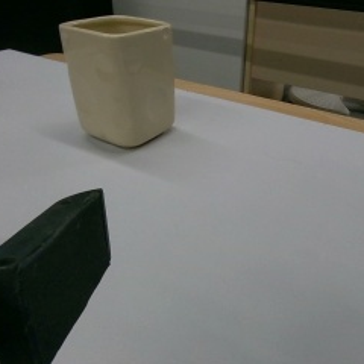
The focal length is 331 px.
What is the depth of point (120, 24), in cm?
33.7
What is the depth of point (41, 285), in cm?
6.4
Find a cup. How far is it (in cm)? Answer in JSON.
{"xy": [118, 79], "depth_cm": 27.9}
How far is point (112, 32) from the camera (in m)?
0.339
